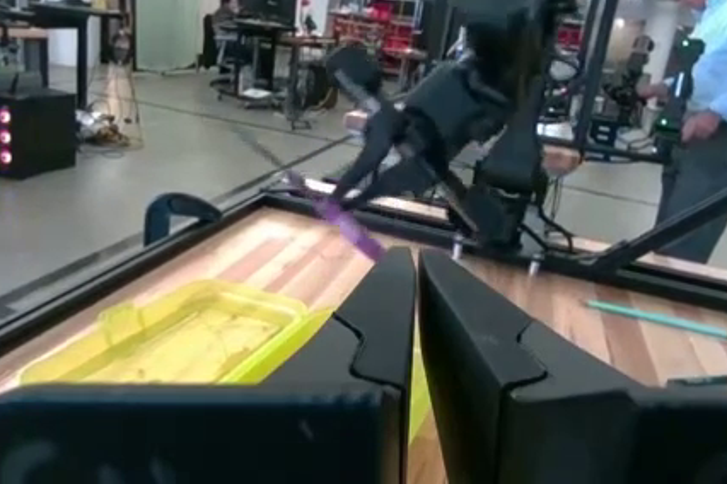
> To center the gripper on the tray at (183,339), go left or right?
Left.
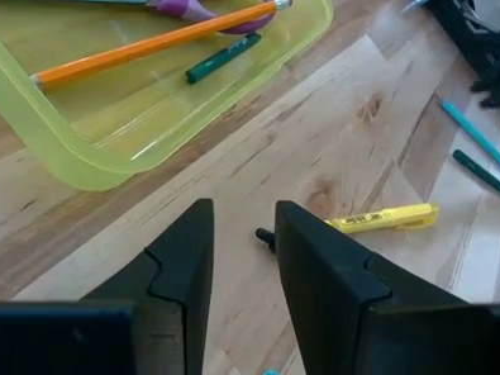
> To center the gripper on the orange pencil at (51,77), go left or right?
Left.
